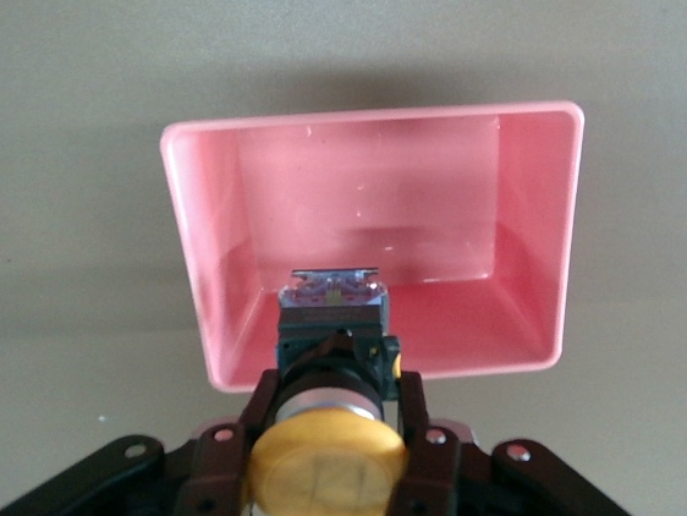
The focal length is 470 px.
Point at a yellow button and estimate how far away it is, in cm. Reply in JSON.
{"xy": [328, 464], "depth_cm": 10.2}
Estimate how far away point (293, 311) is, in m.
0.148
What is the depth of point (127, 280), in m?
0.249
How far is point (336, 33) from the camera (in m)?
0.216
